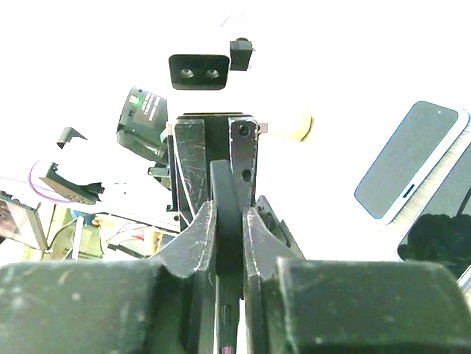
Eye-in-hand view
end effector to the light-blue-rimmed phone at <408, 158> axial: 15 cm
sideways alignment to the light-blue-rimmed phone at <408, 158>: right by 20 cm
